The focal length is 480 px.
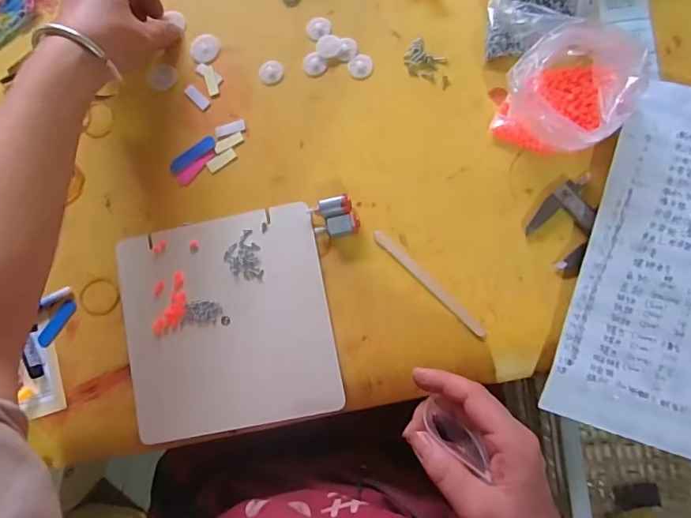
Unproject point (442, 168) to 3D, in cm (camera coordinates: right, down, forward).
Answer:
(8.4, -7.8, 42.2)

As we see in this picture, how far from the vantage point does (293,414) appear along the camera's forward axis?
397mm

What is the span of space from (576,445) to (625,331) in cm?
14.3

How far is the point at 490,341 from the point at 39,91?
0.378 meters

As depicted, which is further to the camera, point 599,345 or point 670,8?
point 670,8

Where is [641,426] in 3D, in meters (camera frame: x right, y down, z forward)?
(0.225, 0.128, 0.374)

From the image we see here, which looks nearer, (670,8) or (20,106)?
(20,106)

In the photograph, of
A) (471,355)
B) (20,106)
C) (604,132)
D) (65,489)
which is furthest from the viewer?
(65,489)

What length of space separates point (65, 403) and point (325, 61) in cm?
38.1

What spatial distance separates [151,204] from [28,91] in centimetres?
14.3

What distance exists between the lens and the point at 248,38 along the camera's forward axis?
454mm

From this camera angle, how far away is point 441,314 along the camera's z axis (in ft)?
1.325

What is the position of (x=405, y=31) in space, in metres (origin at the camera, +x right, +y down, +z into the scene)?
(0.054, -0.206, 0.441)

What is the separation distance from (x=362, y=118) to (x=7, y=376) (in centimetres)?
32.9

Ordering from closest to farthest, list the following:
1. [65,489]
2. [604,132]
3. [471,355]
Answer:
[604,132] < [471,355] < [65,489]

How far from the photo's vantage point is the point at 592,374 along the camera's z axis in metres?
0.381

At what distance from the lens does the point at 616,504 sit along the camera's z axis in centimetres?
72.0

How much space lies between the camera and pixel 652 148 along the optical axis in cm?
39.0

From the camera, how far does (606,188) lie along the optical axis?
39.2 centimetres

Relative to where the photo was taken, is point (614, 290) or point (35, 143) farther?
point (614, 290)

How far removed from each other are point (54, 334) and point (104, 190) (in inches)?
5.43

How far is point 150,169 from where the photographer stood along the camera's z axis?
44.5cm

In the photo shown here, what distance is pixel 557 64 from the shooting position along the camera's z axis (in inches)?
16.72
